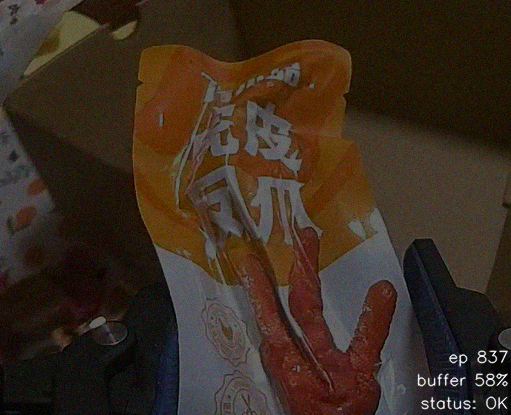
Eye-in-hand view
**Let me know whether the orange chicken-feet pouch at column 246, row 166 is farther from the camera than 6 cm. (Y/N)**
Y

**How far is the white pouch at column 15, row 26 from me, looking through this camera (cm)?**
15.5

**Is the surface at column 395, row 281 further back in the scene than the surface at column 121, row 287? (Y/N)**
N

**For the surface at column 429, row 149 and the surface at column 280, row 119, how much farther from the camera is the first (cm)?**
22.7

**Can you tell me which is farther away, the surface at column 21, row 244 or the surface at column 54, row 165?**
surface at column 21, row 244

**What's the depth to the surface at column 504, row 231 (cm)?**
28.3

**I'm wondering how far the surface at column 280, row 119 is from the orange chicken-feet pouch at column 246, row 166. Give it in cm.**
1.7

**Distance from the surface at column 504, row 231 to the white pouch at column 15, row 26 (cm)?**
29.8

